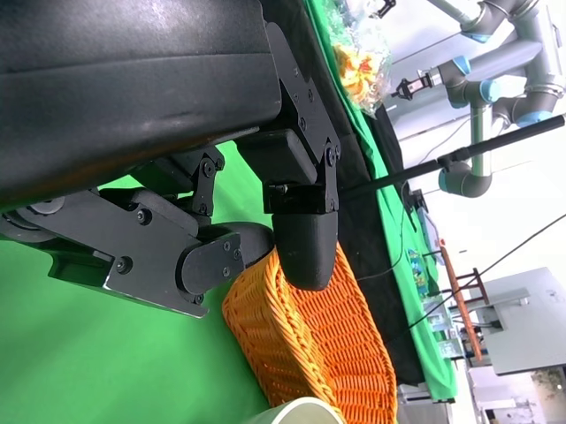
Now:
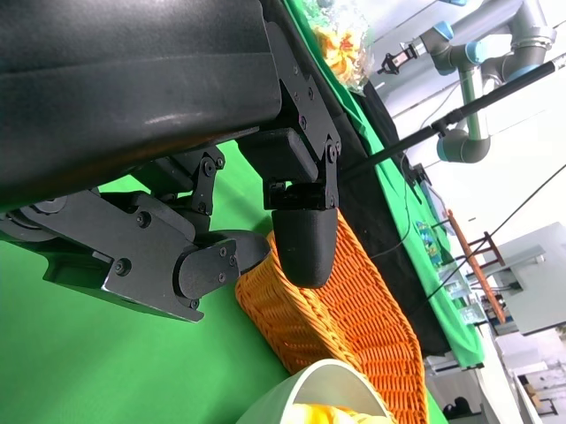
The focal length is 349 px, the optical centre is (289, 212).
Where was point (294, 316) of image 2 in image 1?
[278, 342]
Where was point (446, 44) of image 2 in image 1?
[462, 78]
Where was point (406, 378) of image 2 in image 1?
[378, 411]
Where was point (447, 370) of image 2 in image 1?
[418, 400]
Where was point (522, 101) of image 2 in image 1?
[527, 143]
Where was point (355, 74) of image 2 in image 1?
[369, 97]
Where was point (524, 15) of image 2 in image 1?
[541, 61]
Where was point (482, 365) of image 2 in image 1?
[453, 400]
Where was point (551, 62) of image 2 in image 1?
[561, 116]
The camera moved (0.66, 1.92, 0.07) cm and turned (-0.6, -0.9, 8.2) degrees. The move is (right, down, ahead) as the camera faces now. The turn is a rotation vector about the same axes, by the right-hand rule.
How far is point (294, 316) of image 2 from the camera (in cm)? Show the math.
In image 1: (278, 342)
Lens distortion: small
With the camera's turn undone = (278, 342) rotated by (0.6, 0.9, -8.2) degrees = (302, 338)
Disparity in y = 338 - 316 = 22 px
Pixels from centre = 338 - 212 = 126 px
Depth = (focal length * move down - pixels from centre * move ahead) / disparity = (349 * 1.92 - 126 * 0.07) / 22 = (670.08 - 8.82) / 22 = 661.26 / 22 = 30.1 cm
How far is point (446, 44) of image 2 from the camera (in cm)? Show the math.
In image 1: (462, 78)
Lens distortion: small
With the camera's turn undone = (462, 78) rotated by (0.6, 0.9, -8.2) degrees = (448, 49)
Disparity in y = 49 - 44 = 5 px, too small to triangulate
Estimated depth ≈ 124.4 cm
